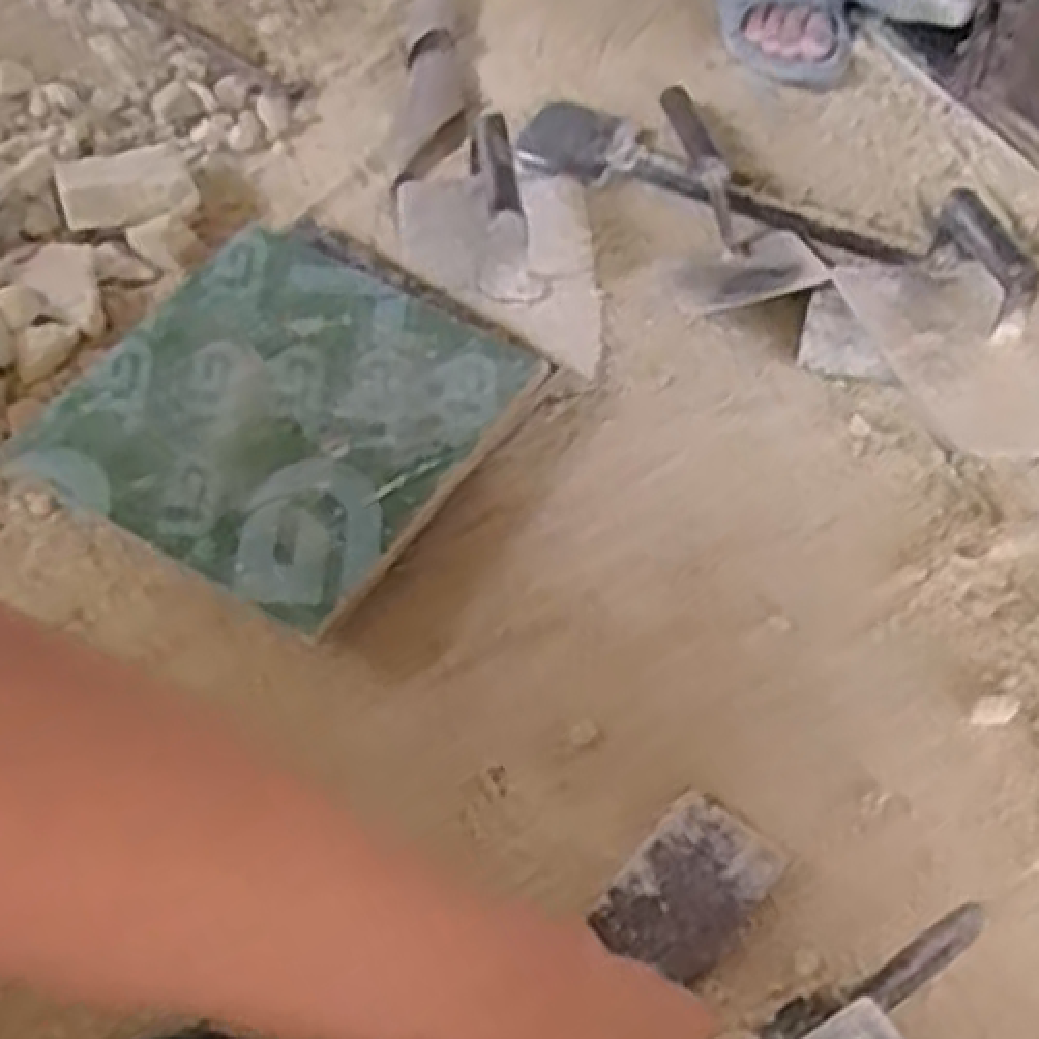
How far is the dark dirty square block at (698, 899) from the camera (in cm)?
66.9
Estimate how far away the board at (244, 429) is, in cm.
83.0
